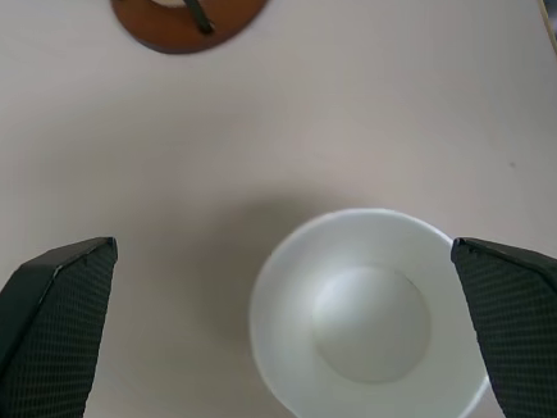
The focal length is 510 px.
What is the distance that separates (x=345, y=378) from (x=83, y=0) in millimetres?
264

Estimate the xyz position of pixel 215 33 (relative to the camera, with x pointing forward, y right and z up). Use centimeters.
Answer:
(27.3, -3.4, 9.5)

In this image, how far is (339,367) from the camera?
0.24 m

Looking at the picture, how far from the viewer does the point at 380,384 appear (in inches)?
9.19

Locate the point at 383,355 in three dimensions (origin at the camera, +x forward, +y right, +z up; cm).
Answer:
(23.7, 4.8, -6.8)

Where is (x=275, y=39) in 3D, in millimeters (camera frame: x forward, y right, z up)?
(279, -2, 93)

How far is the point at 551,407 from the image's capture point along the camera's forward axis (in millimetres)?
76

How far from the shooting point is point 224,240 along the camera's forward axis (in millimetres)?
262

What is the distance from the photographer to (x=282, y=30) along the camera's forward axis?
0.28 metres

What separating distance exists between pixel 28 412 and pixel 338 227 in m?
0.14

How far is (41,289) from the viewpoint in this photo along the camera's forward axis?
0.225 feet

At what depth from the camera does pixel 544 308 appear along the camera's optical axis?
0.08 meters

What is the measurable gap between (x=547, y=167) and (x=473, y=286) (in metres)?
0.17

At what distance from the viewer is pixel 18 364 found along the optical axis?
0.196 feet

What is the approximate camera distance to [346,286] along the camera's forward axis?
0.813 feet

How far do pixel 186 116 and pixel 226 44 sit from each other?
46 millimetres

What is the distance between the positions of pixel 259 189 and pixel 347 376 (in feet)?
0.33
